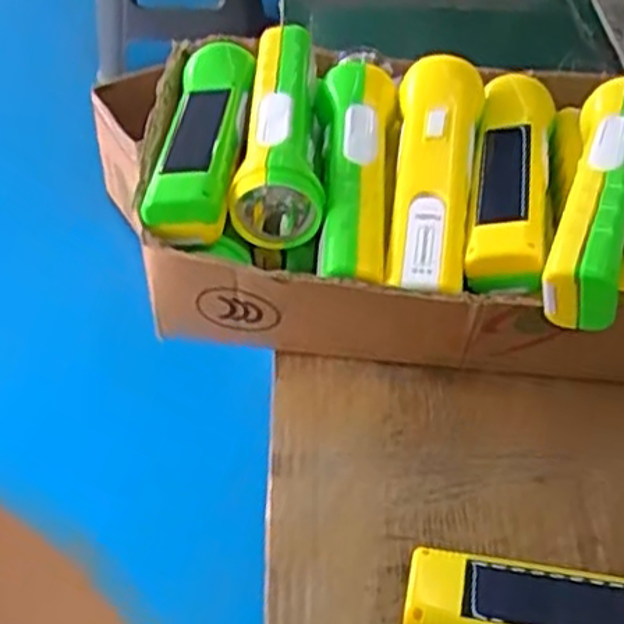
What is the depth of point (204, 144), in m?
0.502
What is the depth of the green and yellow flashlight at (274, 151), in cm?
52.7
